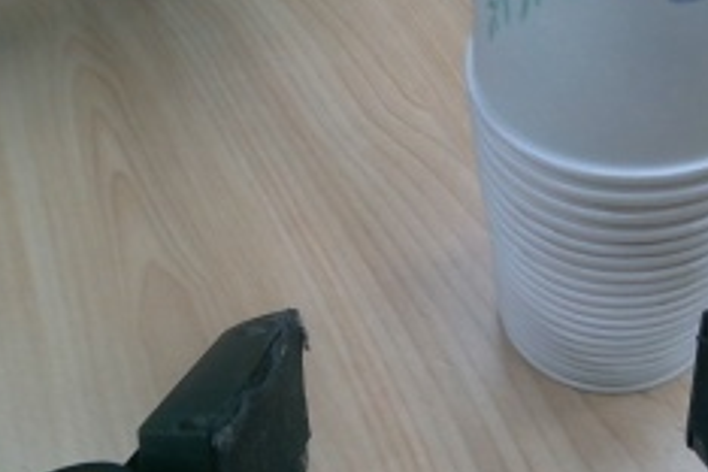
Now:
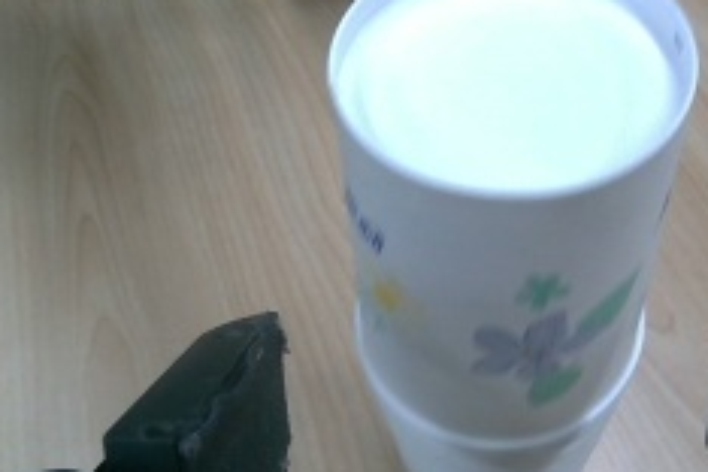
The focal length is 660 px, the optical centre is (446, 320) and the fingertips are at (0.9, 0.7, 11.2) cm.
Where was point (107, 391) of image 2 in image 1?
[166, 335]
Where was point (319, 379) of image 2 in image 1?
[399, 282]
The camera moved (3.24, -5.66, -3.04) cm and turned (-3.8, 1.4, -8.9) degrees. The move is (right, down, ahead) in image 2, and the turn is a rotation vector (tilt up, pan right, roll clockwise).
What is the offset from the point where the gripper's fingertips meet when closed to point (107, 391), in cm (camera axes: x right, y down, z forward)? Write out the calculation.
Same point in image 1: (166, 335)
Lens distortion: small
Corrected for the turn = (166, 335) rotated by (3.8, -1.4, 8.9) degrees = (150, 246)
Shift in y = 246 - 391 = -145 px
Pixels from centre = 246 - 320 = -74 px
Depth = (focal length × move down - pixels from centre × move ahead) / shift = (660 × (-5.66) - (-74) × (-3.04)) / (-145) = (-3735.6 - 224.96) / (-145) = -3960.56 / (-145) = 27.3 cm
Right of the camera = (x - centre x) × depth / focal length = (107 - 446) × 27.3 / 660 = -14.0 cm
Down from the camera = (y - centre y) × depth / focal length = (391 - 320) × 27.3 / 660 = 2.9 cm
Offset = (right, down, depth) - fingertips = (-14.0, 2.9, 27.3) - (0.9, 0.7, 11.2) = (-14.9, 2.2, 16.1) cm
Would the fingertips close on that exact spot? no
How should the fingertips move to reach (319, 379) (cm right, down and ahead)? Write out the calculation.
Same point in image 1: (399, 282)
Lens distortion: small
Corrected for the turn = (399, 282) rotated by (3.8, -1.4, 8.9) degrees = (392, 230)
Shift in y = 230 - 379 = -149 px
Pixels from centre = 230 - 320 = -90 px
Depth = (focal length × move down - pixels from centre × move ahead) / shift = (660 × (-5.66) - (-90) × (-3.04)) / (-149) = (-3735.6 - 273.6) / (-149) = -4009.2 / (-149) = 26.9 cm
Right of the camera = (x - centre x) × depth / focal length = (319 - 446) × 26.9 / 660 = -5.2 cm
Down from the camera = (y - centre y) × depth / focal length = (379 - 320) × 26.9 / 660 = 2.4 cm
Offset = (right, down, depth) - fingertips = (-5.2, 2.4, 26.9) - (0.9, 0.7, 11.2) = (-6.1, 1.7, 15.7) cm
Would the fingertips close on that exact spot? no
